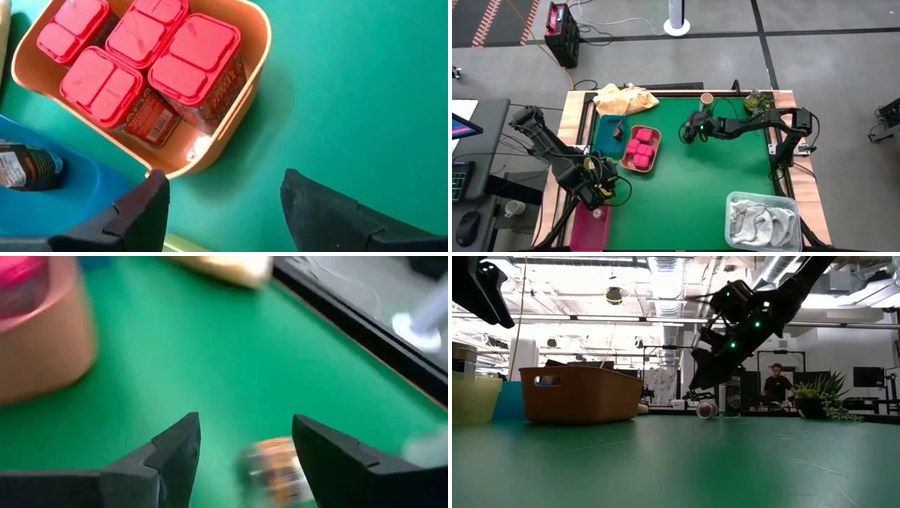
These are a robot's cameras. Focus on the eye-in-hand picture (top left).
How much more forward travel do the fingers need to be level with the dark packet at <5, 165>?
a) 17.0 cm
b) 11.6 cm

b

Checking alignment with the dark packet at <5, 165>: does the arm go left or right?
a) left
b) right

a

